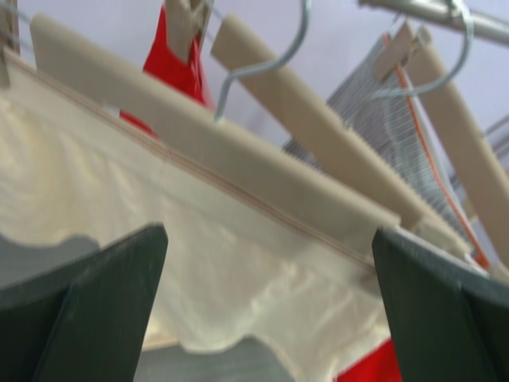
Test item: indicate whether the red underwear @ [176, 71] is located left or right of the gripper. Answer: left
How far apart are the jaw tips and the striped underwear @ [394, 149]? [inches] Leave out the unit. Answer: 7.7
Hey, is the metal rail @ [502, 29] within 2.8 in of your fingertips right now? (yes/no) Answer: no
